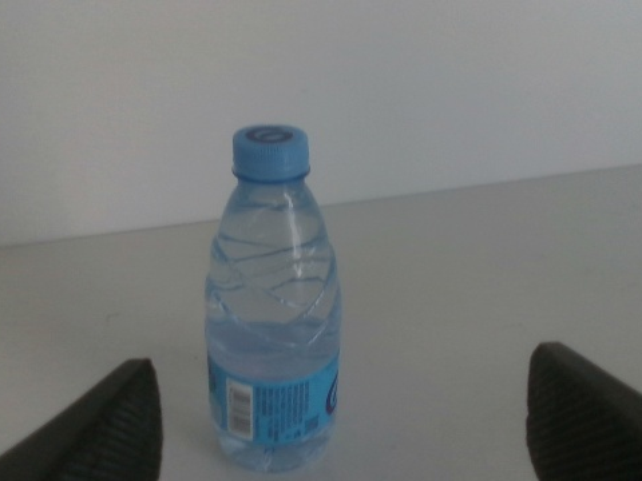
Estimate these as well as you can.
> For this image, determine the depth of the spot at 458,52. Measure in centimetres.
55.0
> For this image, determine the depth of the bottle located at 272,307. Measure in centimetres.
27.2
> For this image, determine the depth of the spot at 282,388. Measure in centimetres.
28.9
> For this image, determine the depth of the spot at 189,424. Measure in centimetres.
33.7
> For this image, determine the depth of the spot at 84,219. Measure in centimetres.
51.4
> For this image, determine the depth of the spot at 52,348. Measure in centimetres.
39.0
